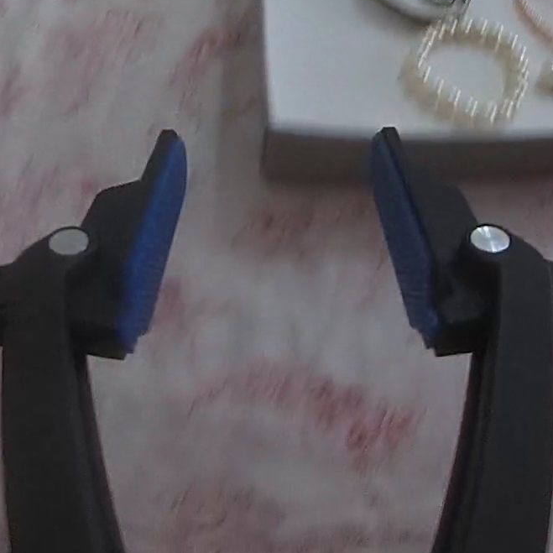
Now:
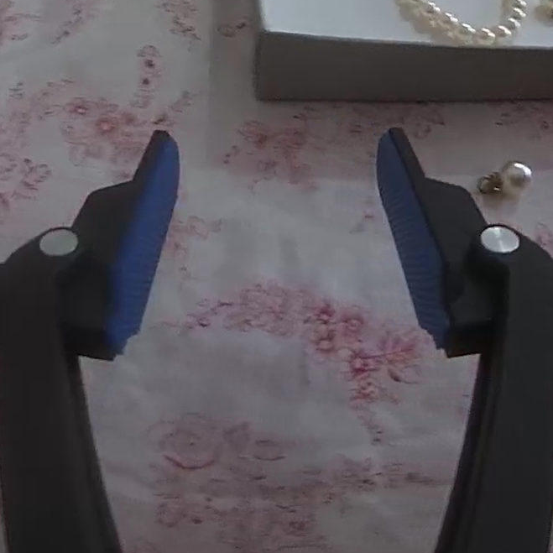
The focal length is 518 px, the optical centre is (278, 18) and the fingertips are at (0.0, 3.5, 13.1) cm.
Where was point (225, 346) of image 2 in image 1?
[231, 418]
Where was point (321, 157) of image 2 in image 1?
[326, 239]
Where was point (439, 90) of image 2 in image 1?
[442, 169]
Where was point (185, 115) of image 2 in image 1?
[192, 197]
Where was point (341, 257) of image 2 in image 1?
[343, 335]
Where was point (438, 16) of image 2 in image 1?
[442, 93]
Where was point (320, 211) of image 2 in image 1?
[324, 292]
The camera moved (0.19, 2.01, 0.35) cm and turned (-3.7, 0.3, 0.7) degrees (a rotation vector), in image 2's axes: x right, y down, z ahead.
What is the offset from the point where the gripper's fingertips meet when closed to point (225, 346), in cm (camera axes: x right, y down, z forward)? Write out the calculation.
Same point in image 1: (231, 418)
Lens distortion: too large to triangulate
Depth ≈ 12.4 cm
Right of the camera ≈ -1.5 cm
Down from the camera ≈ 9.2 cm
Offset = (right, down, depth) − fingertips = (-1.5, 9.2, 12.4) − (0.0, 3.5, 13.1) = (-1.5, 5.7, -0.7) cm
Between the fingers? no
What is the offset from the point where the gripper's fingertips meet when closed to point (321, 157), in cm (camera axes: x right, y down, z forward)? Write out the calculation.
Same point in image 1: (326, 239)
Lens distortion: too large to triangulate
Depth ≈ 17.6 cm
Right of the camera ≈ 1.5 cm
Down from the camera ≈ 4.9 cm
Offset = (right, down, depth) − fingertips = (1.5, 4.9, 17.6) − (0.0, 3.5, 13.1) = (1.5, 1.4, 4.5) cm
Between the fingers? no
